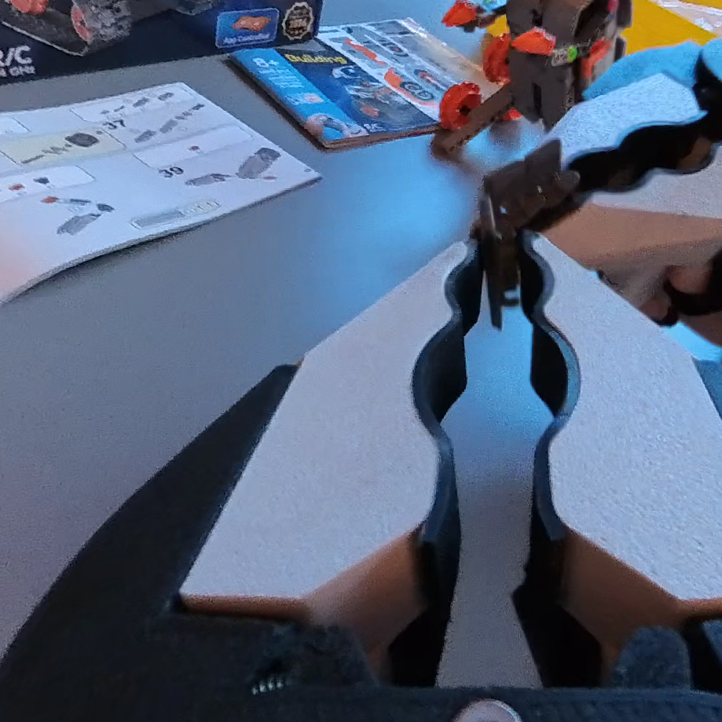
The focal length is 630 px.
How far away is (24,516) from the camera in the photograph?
0.794ft

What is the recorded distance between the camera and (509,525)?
259 millimetres

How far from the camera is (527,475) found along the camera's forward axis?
0.28 meters

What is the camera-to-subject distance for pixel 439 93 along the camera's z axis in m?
0.51

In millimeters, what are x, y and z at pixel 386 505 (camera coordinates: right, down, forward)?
(4, 16, 77)

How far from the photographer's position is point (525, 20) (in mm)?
363

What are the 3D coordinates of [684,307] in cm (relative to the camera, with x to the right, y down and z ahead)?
(10.8, -1.8, 19.0)

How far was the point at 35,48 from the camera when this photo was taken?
1.314 feet

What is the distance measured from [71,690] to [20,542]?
7.32 inches

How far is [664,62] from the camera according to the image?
0.634 ft

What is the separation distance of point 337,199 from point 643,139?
236mm

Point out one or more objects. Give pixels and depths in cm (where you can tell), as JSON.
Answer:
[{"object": "grey counter", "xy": [94, 426], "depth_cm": 26.6}, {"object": "open instruction booklet", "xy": [21, 174], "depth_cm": 34.5}, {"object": "grey-and-orange toy model", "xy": [555, 43]}, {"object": "thin dark strip", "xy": [496, 280], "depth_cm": 14.5}]

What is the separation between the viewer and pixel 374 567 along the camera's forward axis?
0.07 metres
